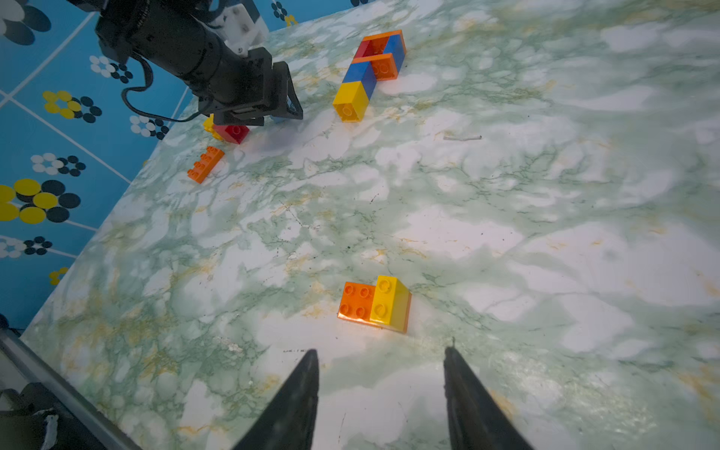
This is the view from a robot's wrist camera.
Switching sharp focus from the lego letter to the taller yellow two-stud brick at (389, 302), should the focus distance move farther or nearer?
nearer

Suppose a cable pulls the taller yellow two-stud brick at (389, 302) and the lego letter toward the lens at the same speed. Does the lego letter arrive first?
no

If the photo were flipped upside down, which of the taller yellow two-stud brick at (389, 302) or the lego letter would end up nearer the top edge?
the taller yellow two-stud brick

